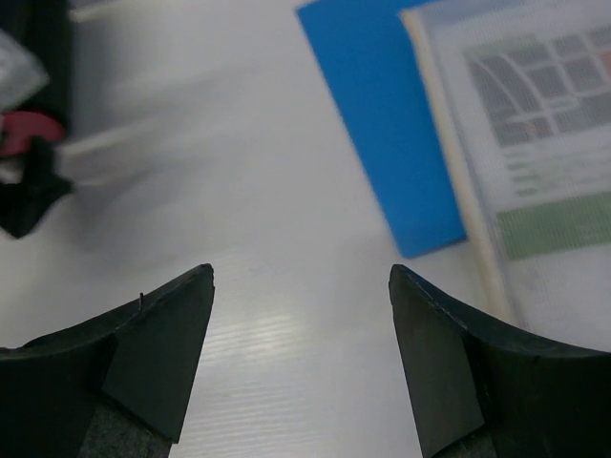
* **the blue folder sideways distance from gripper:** right: 5.0 cm
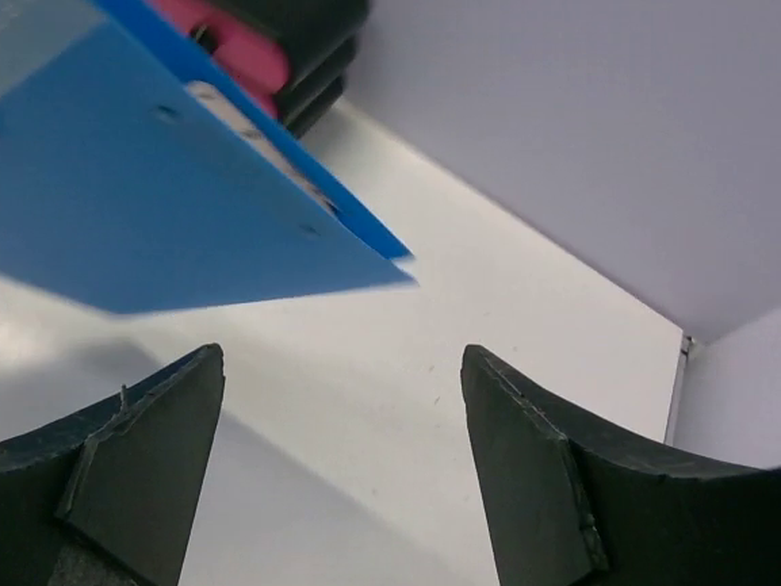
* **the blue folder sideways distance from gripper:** left: 11.7 cm
